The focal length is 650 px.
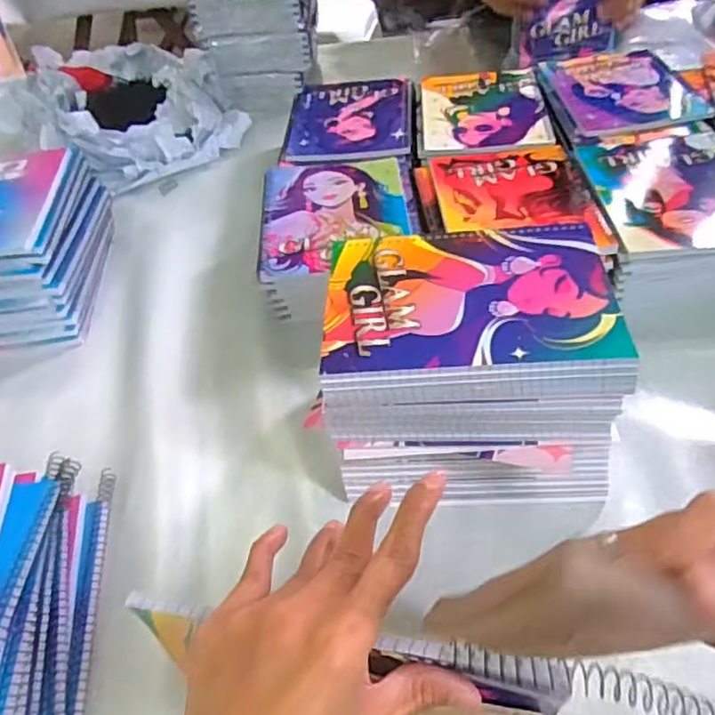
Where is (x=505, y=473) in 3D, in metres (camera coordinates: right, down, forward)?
(0.110, 0.086, 0.480)

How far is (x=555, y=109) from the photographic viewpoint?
797mm

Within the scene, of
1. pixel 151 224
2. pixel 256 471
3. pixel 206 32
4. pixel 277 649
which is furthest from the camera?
pixel 206 32

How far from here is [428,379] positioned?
0.41 meters

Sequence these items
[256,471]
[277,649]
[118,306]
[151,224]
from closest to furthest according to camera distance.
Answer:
[277,649], [256,471], [118,306], [151,224]

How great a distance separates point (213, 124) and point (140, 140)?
0.12 meters

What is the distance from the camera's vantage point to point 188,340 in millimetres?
661

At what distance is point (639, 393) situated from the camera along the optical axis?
0.55 m

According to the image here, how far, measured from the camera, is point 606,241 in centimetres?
59.3

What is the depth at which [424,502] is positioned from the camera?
0.28 m

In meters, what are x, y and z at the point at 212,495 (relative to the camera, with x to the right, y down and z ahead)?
(-0.114, 0.110, 0.512)

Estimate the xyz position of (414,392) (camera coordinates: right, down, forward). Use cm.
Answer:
(3.8, 2.3, 42.4)

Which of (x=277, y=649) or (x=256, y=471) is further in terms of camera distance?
(x=256, y=471)

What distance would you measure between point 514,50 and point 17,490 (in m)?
1.03

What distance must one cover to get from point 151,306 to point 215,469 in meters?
0.24

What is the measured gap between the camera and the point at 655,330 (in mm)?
622

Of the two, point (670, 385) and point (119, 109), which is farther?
point (119, 109)

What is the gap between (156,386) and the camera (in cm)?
61.6

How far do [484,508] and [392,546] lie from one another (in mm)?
239

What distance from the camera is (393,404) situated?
437 mm

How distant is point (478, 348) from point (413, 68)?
0.93m

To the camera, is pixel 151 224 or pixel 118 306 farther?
pixel 151 224

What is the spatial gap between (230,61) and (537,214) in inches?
23.30
